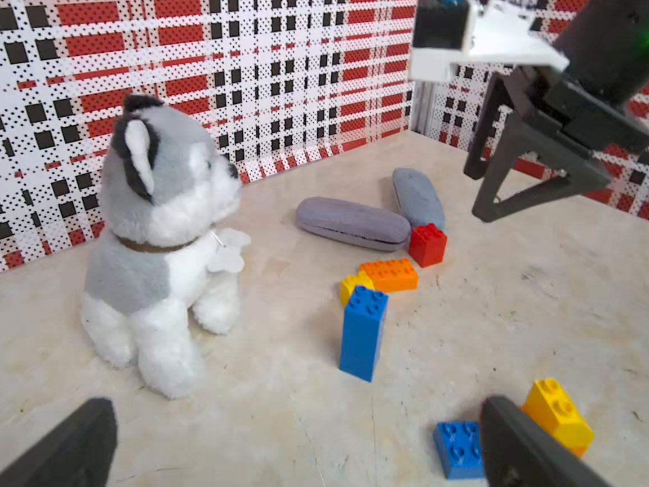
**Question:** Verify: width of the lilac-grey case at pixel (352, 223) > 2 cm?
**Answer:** yep

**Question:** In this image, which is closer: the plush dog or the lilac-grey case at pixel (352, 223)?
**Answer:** the plush dog

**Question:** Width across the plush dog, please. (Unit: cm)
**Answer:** 12.7 cm

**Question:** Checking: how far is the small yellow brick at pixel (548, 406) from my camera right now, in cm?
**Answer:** 27.3 cm

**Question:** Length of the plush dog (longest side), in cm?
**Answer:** 22.3 cm

